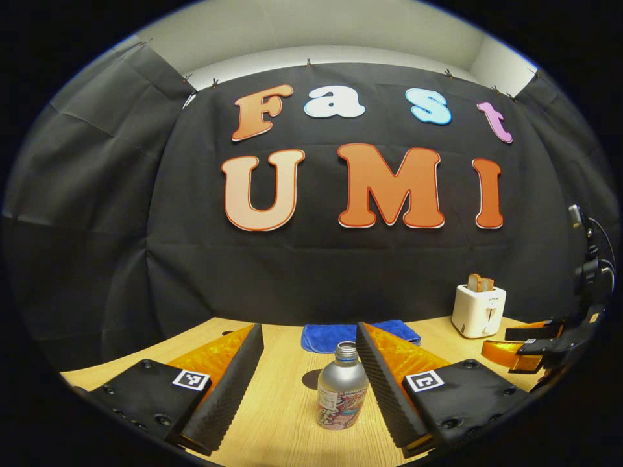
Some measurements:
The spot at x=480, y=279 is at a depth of 45 cm.
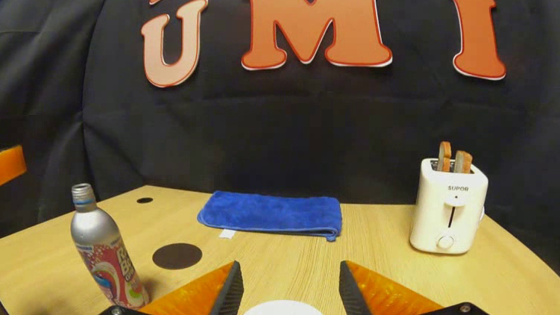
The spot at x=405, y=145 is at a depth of 48 cm.
